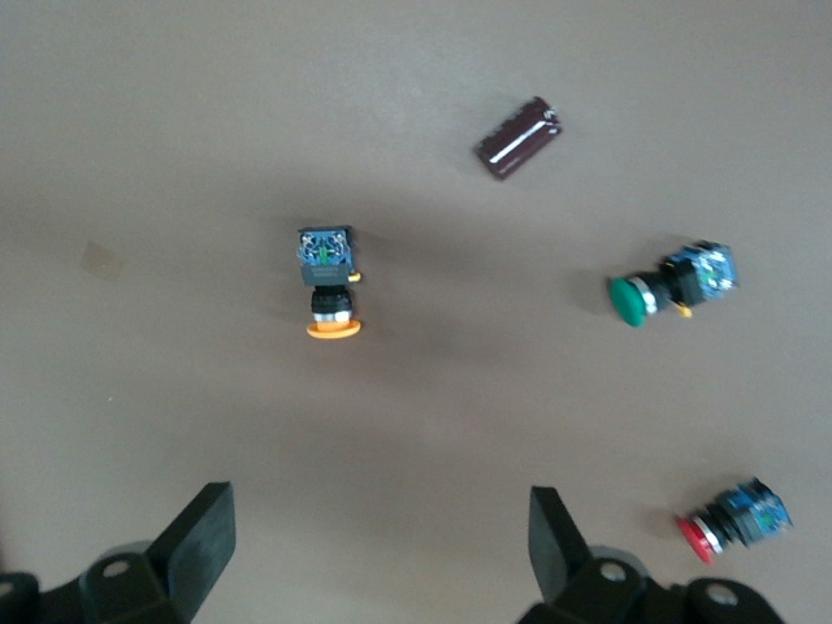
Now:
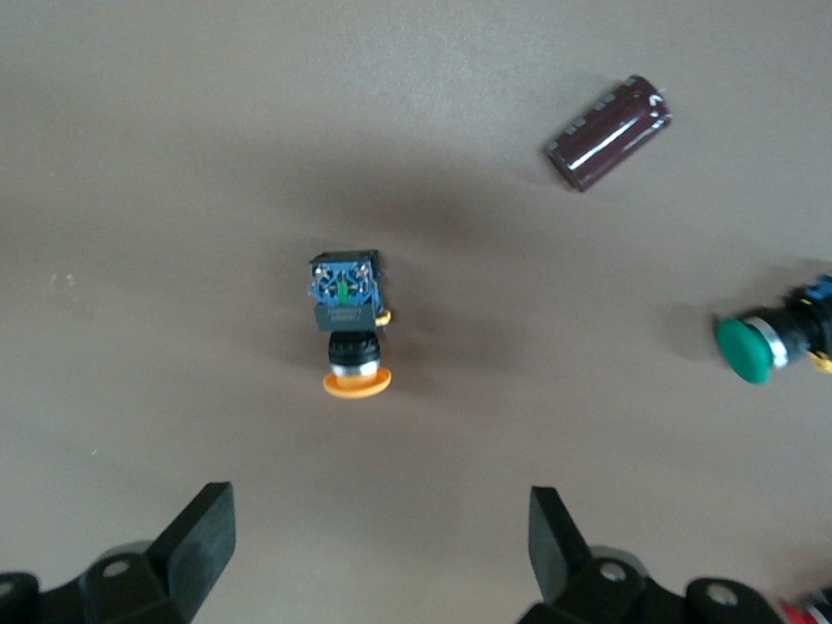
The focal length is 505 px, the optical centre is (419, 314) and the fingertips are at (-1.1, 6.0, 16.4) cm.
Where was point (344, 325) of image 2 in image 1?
[324, 280]
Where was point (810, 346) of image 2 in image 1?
[672, 296]
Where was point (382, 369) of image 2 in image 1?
[353, 319]
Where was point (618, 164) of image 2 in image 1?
[527, 160]
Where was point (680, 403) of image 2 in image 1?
[586, 348]
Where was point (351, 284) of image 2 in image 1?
[330, 248]
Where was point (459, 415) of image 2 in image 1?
[414, 360]
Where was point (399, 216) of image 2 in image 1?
[367, 199]
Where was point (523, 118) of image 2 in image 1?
[459, 126]
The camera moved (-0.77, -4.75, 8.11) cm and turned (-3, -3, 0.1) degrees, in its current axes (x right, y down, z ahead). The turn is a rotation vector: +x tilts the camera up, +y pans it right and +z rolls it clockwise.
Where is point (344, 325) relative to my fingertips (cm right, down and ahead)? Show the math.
Match in image 1: (324, 280)
Lens distortion: small
Without the rotation = (324, 280) rotated by (3, 3, -0.1) degrees = (351, 254)
Shift in y = 254 - 325 = -71 px
Pixels from centre = 254 - 314 = -60 px
Depth = (focal length · move down - pixels from centre · move ahead) / shift = (505 · (-4.75) - (-60) · 8.11) / (-71) = (-2398.75 - (-486.6)) / (-71) = -1912.15 / (-71) = 26.9 cm
Right of the camera = (x - centre x) · depth / focal length = (344 - 419) · 26.9 / 505 = -4.0 cm
Down from the camera = (y - centre y) · depth / focal length = (325 - 314) · 26.9 / 505 = 0.6 cm
Offset = (right, down, depth) - fingertips = (-4.0, 0.6, 26.9) - (-1.1, 6.0, 16.4) = (-2.9, -5.4, 10.5) cm
Would closing now pinch that exact spot? no
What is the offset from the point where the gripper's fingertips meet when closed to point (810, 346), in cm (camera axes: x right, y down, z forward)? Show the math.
Match in image 1: (672, 296)
Lens distortion: small
Without the rotation = (672, 296) rotated by (3, 3, -0.1) degrees = (707, 268)
Shift in x = 707 - 810 = -103 px
Pixels from centre = 707 - 419 = 288 px
Depth = (focal length · move right - pixels from centre · move ahead) / shift = (505 · (-0.77) - 288 · 8.11) / (-103) = (-388.85 - 2335.68) / (-103) = -2724.53 / (-103) = 26.5 cm
Right of the camera ≈ 20.8 cm
Down from the camera ≈ 1.7 cm
Offset = (right, down, depth) - fingertips = (20.8, 1.7, 26.5) - (-1.1, 6.0, 16.4) = (21.9, -4.3, 10.1) cm
Would closing now pinch that exact spot? no
